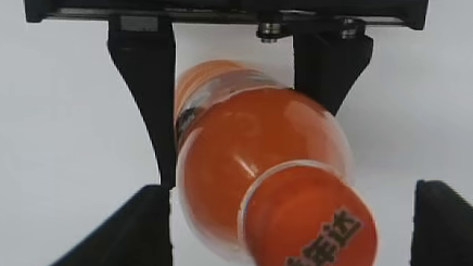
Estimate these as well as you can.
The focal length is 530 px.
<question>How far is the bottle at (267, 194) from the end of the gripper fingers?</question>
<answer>~12 mm</answer>
